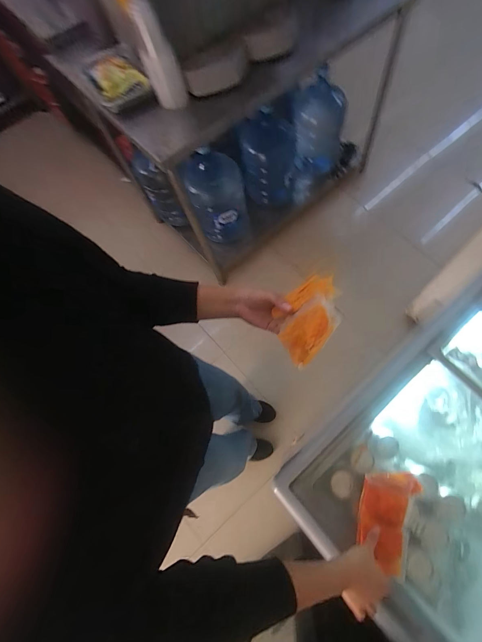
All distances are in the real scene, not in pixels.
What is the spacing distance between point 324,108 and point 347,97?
118 mm

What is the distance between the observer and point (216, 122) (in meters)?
1.068

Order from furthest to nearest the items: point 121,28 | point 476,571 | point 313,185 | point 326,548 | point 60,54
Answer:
point 313,185 → point 60,54 → point 121,28 → point 476,571 → point 326,548

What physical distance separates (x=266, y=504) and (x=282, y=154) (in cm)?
168.0

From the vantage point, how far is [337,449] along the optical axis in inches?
22.44

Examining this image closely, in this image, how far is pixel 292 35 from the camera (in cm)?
100.3

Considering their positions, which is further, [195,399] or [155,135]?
[155,135]

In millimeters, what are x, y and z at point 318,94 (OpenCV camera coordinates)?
(404, -1089, 1444)

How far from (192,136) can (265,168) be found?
0.551 meters

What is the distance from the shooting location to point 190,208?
4.066 ft

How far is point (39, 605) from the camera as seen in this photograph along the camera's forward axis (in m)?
0.311

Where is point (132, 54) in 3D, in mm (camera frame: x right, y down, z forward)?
(-329, -865, 1075)

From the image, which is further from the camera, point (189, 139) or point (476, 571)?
point (189, 139)

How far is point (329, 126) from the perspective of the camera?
1.566m

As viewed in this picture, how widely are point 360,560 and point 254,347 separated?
3.965 feet

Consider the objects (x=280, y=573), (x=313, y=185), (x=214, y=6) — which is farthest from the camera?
(x=313, y=185)

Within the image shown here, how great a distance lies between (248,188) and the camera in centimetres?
168.9

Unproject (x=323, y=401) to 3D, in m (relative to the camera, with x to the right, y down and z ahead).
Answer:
(0.446, 0.425, 1.422)

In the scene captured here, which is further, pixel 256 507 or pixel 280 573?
pixel 256 507

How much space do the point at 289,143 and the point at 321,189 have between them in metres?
0.444

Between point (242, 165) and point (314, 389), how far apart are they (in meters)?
1.222

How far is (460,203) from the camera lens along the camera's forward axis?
83.20 inches

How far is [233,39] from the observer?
100.4 cm
